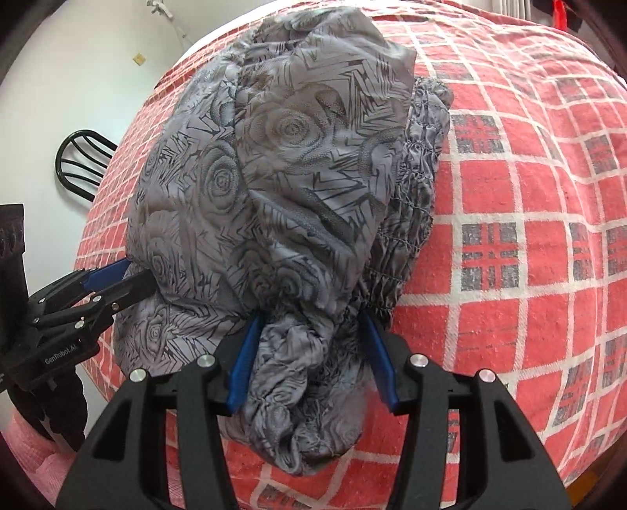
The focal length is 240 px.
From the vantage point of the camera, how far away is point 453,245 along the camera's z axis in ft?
0.425

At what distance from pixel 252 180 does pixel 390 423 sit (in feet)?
0.477

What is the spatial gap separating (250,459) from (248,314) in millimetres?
117

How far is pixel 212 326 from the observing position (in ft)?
0.374

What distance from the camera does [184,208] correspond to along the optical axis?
0.105 meters

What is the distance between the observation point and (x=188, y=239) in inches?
4.20

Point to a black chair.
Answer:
(80, 165)

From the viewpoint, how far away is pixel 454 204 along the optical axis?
0.136m

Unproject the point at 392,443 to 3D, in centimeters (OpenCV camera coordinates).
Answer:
(4.6, 10.9, 10.4)

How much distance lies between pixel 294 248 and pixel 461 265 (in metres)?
0.102

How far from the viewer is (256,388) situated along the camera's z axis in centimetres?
8.2

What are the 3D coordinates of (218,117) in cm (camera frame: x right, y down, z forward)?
(-4.6, -6.8, 9.6)

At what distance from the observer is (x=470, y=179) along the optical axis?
5.32 inches

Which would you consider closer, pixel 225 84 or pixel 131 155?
pixel 225 84

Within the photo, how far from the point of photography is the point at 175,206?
0.106 metres

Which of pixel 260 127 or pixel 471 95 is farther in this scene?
pixel 471 95

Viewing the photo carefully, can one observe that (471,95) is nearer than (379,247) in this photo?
No

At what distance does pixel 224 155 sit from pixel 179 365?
0.107 meters
